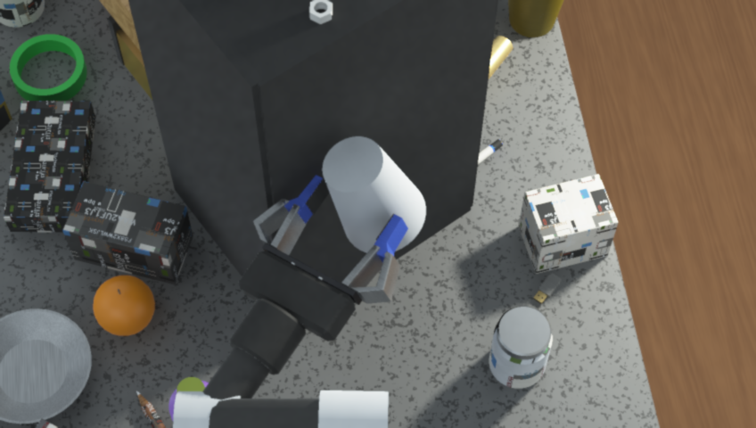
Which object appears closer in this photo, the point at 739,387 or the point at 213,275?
the point at 213,275

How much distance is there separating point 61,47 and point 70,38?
0.03 metres

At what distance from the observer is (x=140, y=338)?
172.1 cm

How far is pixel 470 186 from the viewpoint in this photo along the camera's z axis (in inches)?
68.71

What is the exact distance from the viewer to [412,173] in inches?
63.35

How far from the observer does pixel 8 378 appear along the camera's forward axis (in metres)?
1.69

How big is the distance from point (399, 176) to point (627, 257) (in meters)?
1.49

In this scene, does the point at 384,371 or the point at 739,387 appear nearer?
the point at 384,371

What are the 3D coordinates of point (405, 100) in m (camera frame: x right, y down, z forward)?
(0.027, -0.114, 1.464)

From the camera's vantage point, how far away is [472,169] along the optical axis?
1.71 meters

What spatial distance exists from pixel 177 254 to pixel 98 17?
397 millimetres

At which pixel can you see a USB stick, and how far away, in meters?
(547,288), 1.743 meters

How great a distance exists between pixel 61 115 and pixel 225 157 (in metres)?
0.41

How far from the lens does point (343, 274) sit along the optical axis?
5.579 ft

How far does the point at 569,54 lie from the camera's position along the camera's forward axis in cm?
304.4

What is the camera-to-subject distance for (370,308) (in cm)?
174.1

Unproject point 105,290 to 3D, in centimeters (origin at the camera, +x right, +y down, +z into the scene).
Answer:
(-31.4, 8.8, 168.3)

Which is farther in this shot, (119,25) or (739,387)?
(739,387)
